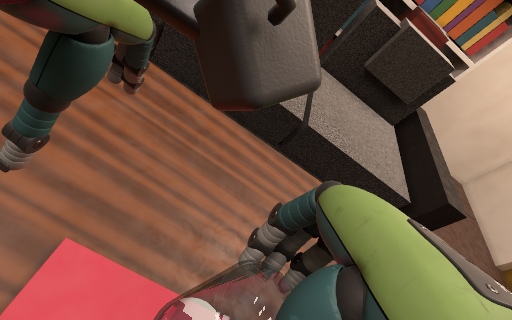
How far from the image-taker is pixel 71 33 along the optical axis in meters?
0.131

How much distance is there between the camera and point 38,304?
0.362 metres

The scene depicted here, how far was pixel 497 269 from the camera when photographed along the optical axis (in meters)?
2.531

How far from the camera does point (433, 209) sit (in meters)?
1.285

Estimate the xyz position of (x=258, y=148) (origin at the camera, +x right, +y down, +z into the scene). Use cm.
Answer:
(0.7, -3.2, 79.9)

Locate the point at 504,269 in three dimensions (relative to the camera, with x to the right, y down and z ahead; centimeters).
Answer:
(222.4, 98.0, 254.9)

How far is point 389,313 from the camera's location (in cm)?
7.3

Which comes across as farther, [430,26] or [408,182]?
[430,26]

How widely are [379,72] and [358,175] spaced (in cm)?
64.2

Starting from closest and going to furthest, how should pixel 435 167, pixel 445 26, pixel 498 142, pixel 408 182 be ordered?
pixel 435 167 < pixel 408 182 < pixel 445 26 < pixel 498 142

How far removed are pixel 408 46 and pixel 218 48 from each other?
1.705 m

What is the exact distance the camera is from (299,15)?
0.061m

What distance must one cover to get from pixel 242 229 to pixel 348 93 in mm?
1353

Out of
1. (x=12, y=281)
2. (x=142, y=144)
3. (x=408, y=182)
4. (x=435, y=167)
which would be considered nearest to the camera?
(x=12, y=281)

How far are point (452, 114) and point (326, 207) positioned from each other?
3.303m

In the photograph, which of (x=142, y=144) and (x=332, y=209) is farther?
(x=142, y=144)

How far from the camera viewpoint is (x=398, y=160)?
62.19 inches

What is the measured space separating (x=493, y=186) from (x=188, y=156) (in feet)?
11.553

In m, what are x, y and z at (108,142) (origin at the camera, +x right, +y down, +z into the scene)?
(-0.285, -0.034, 0.551)

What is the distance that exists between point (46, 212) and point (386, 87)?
1.733m

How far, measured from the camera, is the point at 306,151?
131.5cm

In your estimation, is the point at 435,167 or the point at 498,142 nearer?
the point at 435,167

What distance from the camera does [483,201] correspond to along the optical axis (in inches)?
116.84
